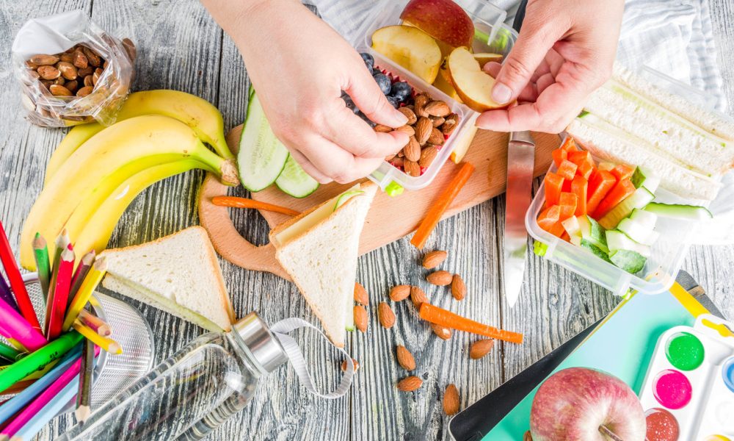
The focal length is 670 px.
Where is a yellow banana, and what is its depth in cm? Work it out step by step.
Pixel: (108, 167)
Edges: (23, 225), (191, 129)
Apparent size = √((191 - 23)² + (225 - 129)²) = 193 px
True size ≈ 15.0 cm
Depth = focal length × true size / apparent size = 670 × 15.0 / 193 = 52.1 cm
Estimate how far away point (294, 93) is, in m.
0.429
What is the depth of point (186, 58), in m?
0.617
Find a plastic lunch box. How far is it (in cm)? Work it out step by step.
Pixel: (666, 226)
Edges: (600, 284), (701, 92)
Apparent size = √((701 - 600)² + (284 - 92)²) = 217 px
True size ≈ 18.3 cm
Depth = focal length × true size / apparent size = 670 × 18.3 / 217 = 56.5 cm
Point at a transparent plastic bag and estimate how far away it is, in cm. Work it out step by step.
Pixel: (59, 44)
Edges: (18, 34), (121, 104)
Apparent size = √((121 - 18)² + (104 - 34)²) = 125 px
True size ≈ 10.1 cm
Depth = focal length × true size / apparent size = 670 × 10.1 / 125 = 54.1 cm
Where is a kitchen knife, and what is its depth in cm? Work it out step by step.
Pixel: (517, 210)
Edges: (510, 306), (522, 132)
Apparent size = √((522 - 510)² + (306 - 132)²) = 174 px
True size ≈ 15.3 cm
Depth = focal length × true size / apparent size = 670 × 15.3 / 174 = 58.9 cm
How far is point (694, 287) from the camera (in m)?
0.582
